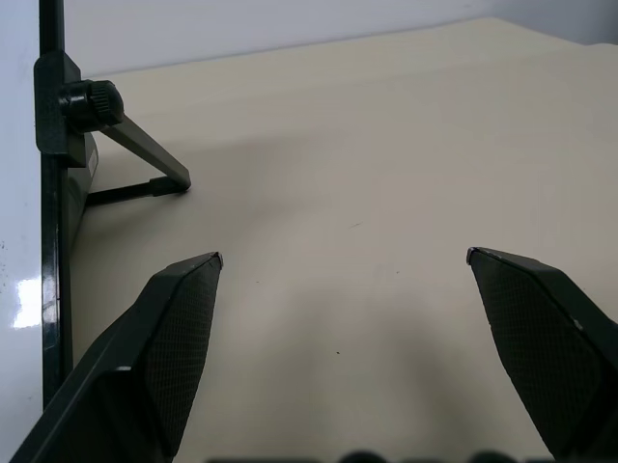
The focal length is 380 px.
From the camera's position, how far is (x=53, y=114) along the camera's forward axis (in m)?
0.110

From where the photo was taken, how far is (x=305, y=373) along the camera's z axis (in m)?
0.127

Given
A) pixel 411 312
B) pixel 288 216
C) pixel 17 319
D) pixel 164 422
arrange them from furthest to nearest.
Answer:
pixel 288 216 > pixel 411 312 > pixel 17 319 > pixel 164 422

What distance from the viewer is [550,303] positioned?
0.228 ft

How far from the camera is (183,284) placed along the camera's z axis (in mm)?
76

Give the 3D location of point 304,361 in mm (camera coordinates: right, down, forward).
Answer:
(0, 45, 132)

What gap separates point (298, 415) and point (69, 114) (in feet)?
0.369

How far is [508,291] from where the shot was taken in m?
0.084

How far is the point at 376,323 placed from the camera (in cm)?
14.0

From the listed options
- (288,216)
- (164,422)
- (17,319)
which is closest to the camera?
(164,422)

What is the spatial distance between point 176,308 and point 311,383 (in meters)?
0.069

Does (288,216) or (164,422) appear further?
(288,216)

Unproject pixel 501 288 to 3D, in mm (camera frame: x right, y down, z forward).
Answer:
(45, 13, 87)

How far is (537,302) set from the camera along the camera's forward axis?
74mm

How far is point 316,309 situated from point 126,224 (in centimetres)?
12.2

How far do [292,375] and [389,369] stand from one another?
32 millimetres

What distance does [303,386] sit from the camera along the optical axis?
12.3cm

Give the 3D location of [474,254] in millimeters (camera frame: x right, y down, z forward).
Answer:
(45, 6, 101)

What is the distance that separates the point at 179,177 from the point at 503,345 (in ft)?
0.566

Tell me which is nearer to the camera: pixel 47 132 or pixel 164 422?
pixel 164 422

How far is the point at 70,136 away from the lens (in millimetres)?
111

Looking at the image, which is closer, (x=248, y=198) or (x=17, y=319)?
(x=17, y=319)

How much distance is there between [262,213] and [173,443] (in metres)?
0.144
